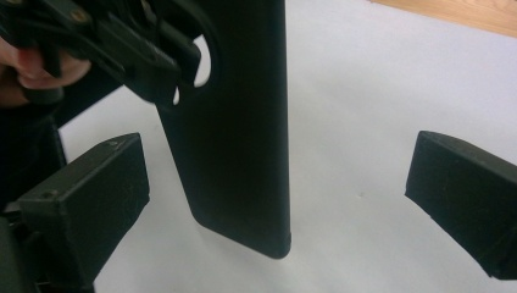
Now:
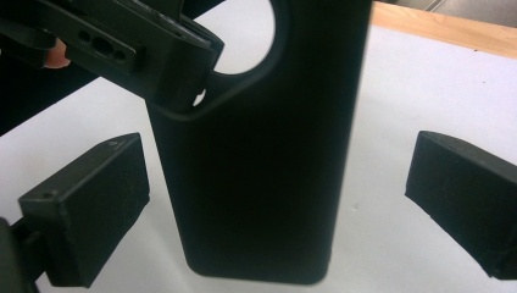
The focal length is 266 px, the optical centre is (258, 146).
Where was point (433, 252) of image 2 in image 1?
[427, 244]
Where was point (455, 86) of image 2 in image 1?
[495, 82]
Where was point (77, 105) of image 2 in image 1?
hidden
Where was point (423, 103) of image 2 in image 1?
[453, 99]
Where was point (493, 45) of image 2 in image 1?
out of view
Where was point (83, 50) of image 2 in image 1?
moved
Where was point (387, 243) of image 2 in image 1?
[384, 231]
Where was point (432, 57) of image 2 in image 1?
[476, 50]
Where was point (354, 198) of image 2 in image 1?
[361, 187]
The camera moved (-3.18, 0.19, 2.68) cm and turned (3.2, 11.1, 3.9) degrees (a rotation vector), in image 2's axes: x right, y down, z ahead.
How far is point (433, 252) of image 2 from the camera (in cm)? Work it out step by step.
In image 1: (427, 244)
Lens distortion: small
Corrected for the turn = (427, 244) rotated by (-3.2, -11.1, -3.9) degrees = (370, 241)
Disparity in x = 370 - 433 = -63 px
Pixels from centre = 370 - 258 = 112 px
Depth = (focal length * move right - pixels from centre * move ahead) / disparity = (266 * (-3.18) - 112 * 2.68) / (-63) = (-845.88 - 300.16) / (-63) = -1146.04 / (-63) = 18.2 cm
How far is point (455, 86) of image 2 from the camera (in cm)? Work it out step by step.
In image 1: (495, 82)
Lens distortion: small
Corrected for the turn = (495, 82) rotated by (-3.2, -11.1, -3.9) degrees = (410, 93)
Disparity in x = 410 - 455 = -45 px
Pixels from centre = 410 - 258 = 152 px
Depth = (focal length * move right - pixels from centre * move ahead) / disparity = (266 * (-3.18) - 152 * 2.68) / (-45) = (-845.88 - 407.36) / (-45) = -1253.24 / (-45) = 27.8 cm
